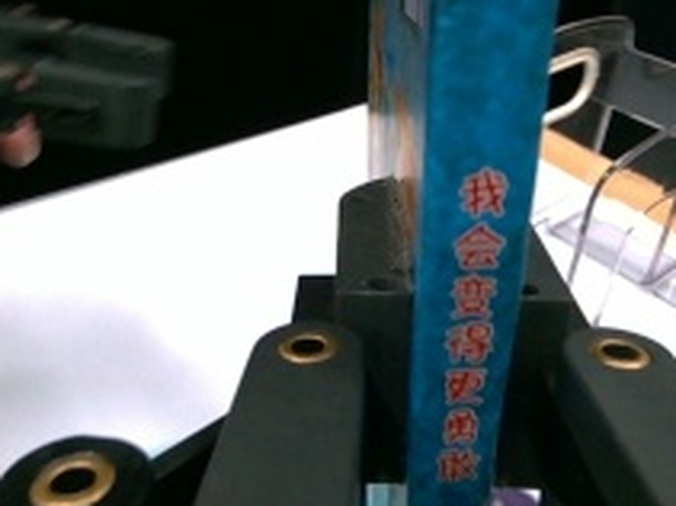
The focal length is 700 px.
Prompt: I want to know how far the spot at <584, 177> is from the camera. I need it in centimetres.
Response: 53.5 cm.

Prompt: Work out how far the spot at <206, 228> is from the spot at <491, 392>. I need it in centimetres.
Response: 41.2 cm.

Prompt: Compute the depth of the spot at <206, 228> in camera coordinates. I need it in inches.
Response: 18.4 in.

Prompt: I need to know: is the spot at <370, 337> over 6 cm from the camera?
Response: Yes.

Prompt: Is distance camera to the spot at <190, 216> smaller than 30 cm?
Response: No.

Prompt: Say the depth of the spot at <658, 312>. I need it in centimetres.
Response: 40.8 cm.

